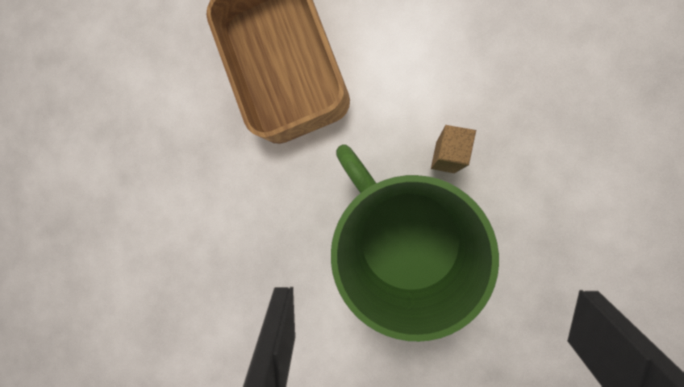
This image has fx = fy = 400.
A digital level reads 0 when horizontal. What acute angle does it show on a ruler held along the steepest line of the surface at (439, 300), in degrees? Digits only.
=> 87
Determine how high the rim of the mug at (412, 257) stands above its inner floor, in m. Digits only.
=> 0.089
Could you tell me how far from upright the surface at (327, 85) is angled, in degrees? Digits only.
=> 90
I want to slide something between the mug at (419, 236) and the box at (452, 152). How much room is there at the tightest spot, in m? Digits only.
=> 0.013
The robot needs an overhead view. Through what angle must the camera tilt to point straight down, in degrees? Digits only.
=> 9
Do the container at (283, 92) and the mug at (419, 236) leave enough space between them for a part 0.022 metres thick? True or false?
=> true
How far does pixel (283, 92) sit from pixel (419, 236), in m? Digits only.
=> 0.156
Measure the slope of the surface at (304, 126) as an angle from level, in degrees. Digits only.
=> 89
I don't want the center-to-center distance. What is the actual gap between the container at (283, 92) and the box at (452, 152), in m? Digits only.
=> 0.073
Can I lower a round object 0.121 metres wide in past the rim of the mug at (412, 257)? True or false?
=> false
